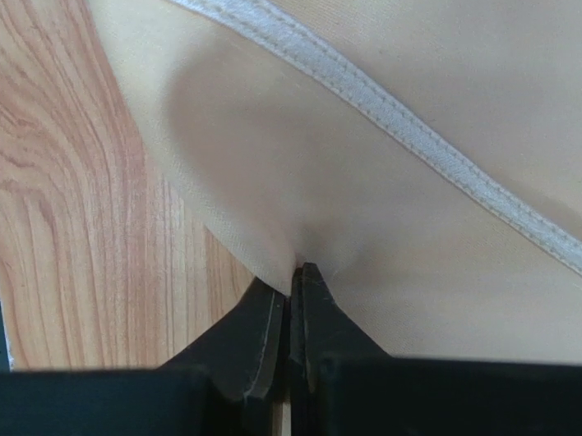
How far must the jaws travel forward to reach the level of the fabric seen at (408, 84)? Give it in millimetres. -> The fabric seen at (408, 84) is 38 millimetres ahead.
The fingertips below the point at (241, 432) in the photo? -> No.
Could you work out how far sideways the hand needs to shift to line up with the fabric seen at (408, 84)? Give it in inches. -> 1.3 inches to the right to line up with the fabric seen at (408, 84).
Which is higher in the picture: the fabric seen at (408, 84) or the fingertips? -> The fabric seen at (408, 84) is higher in the picture.
